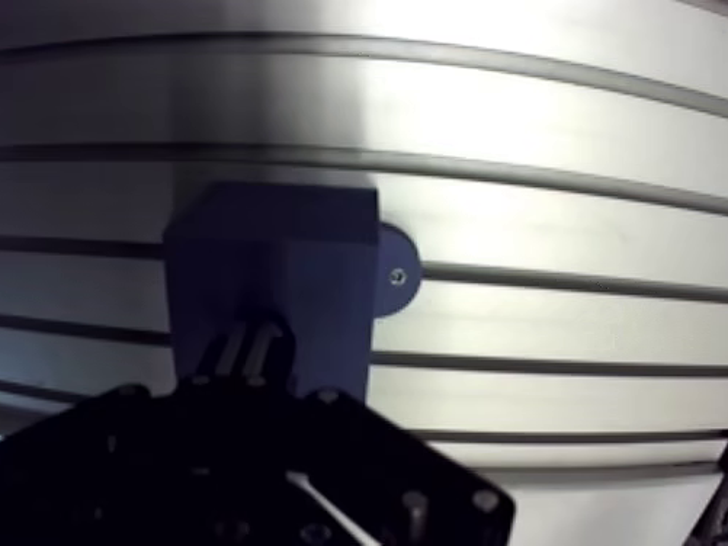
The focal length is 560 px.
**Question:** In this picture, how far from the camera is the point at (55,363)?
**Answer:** About 28.8 cm

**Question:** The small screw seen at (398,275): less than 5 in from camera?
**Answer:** No

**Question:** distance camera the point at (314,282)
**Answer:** About 18.7 cm

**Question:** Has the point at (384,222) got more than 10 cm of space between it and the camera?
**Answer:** Yes

